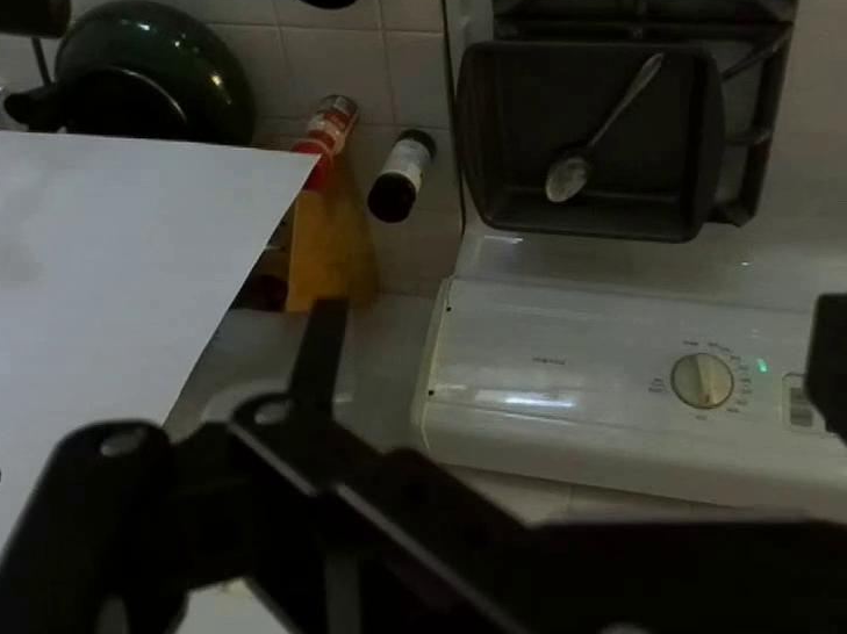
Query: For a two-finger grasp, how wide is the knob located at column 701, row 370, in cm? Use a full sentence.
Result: A gripper closing on the knob located at column 701, row 370 needs an opening of about 5.7 cm.
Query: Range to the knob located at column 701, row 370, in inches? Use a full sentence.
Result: In camera coordinates, the knob located at column 701, row 370 has a depth of 31.9 in.
